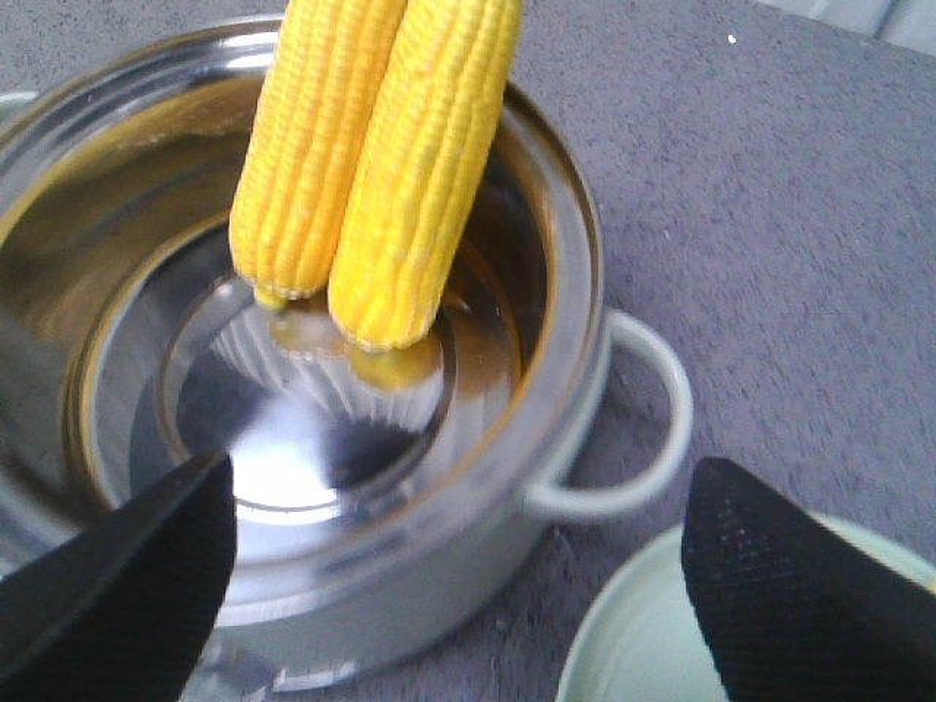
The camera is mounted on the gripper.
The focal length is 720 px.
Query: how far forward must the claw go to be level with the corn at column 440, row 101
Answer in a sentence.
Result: The approach depth from the fingertips to the corn at column 440, row 101 is about 16.3 cm.
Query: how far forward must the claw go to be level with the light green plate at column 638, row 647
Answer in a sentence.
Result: The approach depth from the fingertips to the light green plate at column 638, row 647 is about 13.0 cm.
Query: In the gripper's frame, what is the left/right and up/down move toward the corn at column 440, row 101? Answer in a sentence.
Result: In the plane at right angles to the fingers, the tool must move to align with the corn at column 440, row 101 by 0.8 cm left and 5.4 cm up.
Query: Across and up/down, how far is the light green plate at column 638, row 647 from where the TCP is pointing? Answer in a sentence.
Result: Aiming the tool tip at the light green plate at column 638, row 647 without moving forward requires 7.1 cm right and 16.0 cm down.
